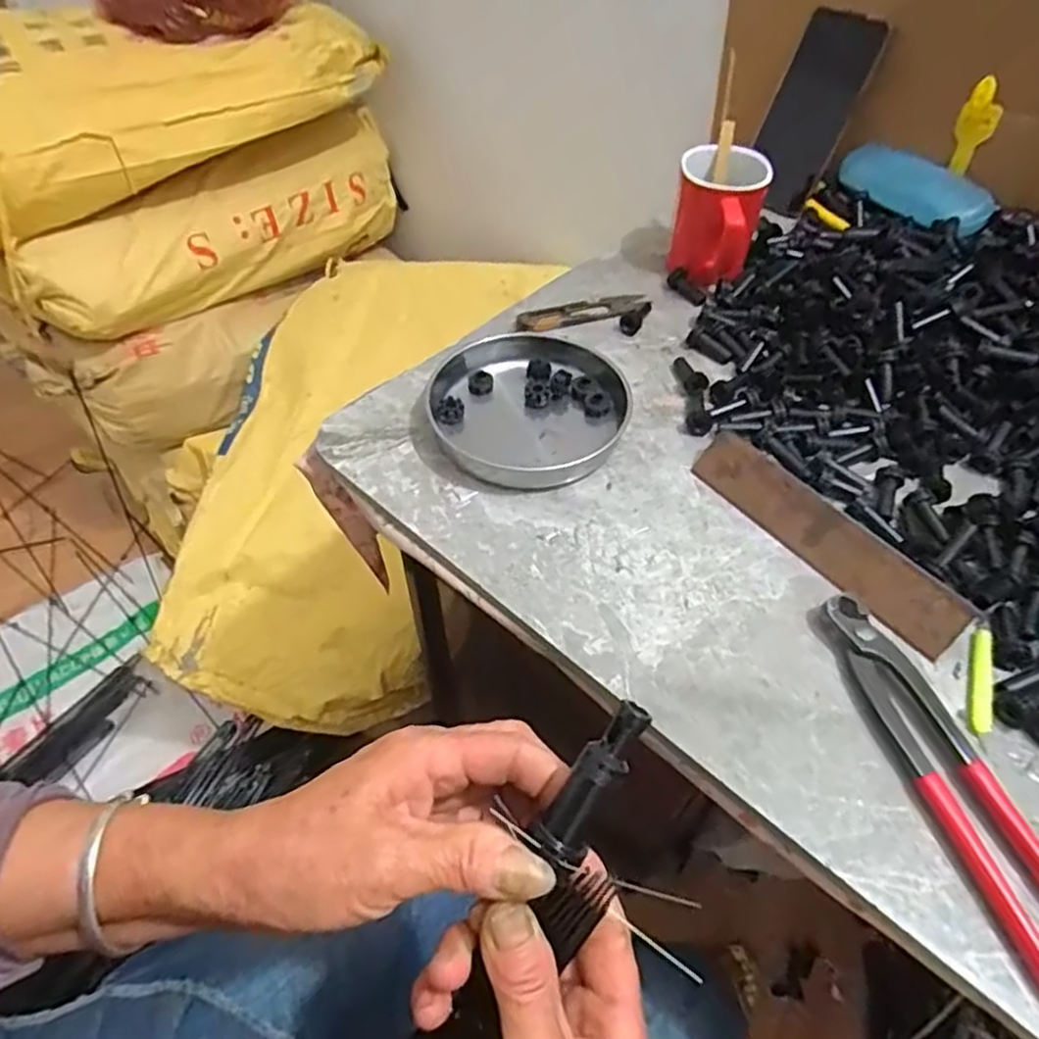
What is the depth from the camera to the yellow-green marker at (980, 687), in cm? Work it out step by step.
Opposite edges: (980, 625), (980, 736)
Real size across the line of sight ≈ 6.0 cm
Apparent size = 736 - 625 = 111 px
Focal length ≈ 690 px
Depth = focal length · real size / apparent size = 690 · 6.0 / 111 = 37.3 cm
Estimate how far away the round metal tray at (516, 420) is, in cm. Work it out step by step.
Opposite edges: (425, 408), (632, 408)
Real size across the line of sight ≈ 14.7 cm
Apparent size = 632 - 425 = 207 px
Depth = focal length · real size / apparent size = 690 · 14.7 / 207 = 49.0 cm
